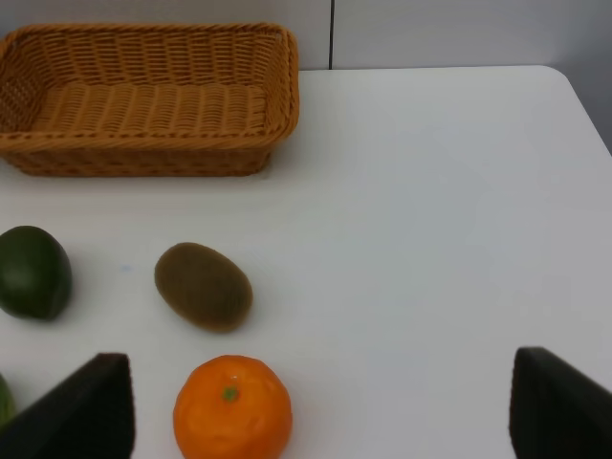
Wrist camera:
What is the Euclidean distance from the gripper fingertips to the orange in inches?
9.2 in

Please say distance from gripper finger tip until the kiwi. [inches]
12.0 in

